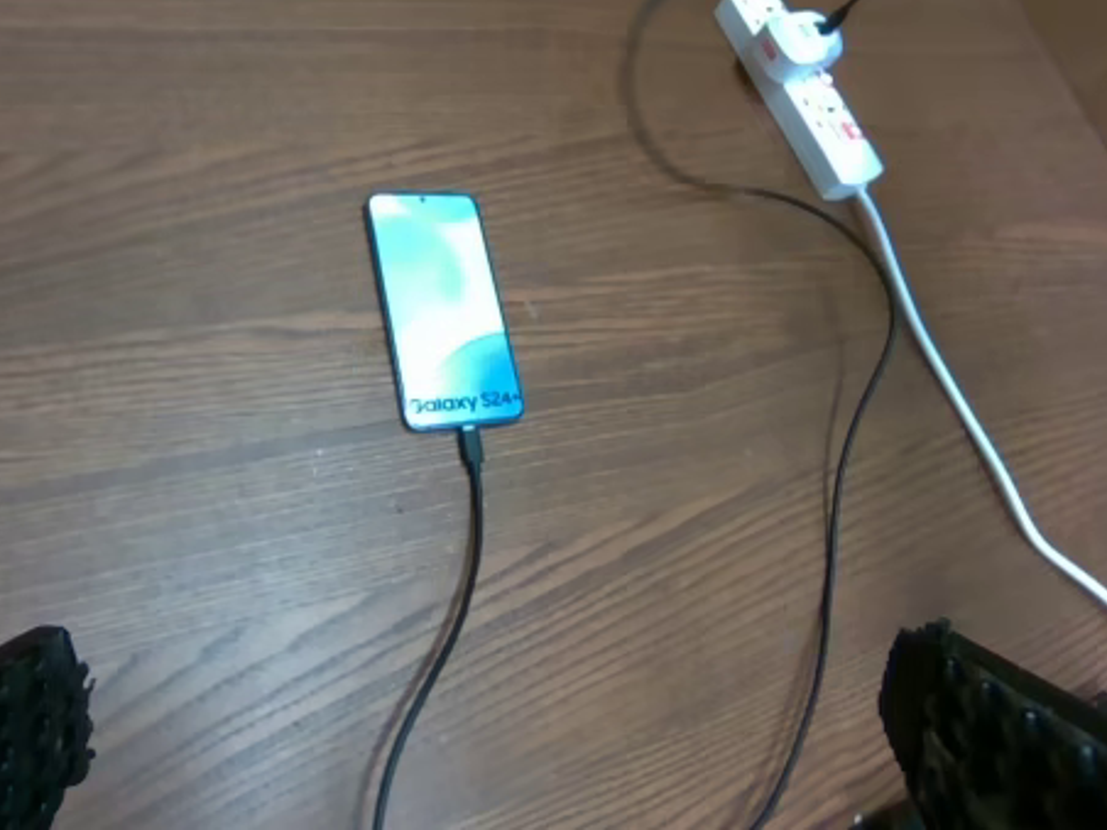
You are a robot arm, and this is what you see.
Q1. To carry the socket at pixel <826, 135> over to the phone at pixel <456, 375>, should the arm head toward the left side of the frame?
A1. yes

Q2. Measuring sideways from the socket at pixel <826, 135>, which edge of the frame, right or left, could a ruler reach in the shortest distance?
A2. right

Q3. Rejecting the object shown higher in the frame, which of the phone at pixel <456, 375> or the socket at pixel <826, 135> would be chosen?
A3. the phone

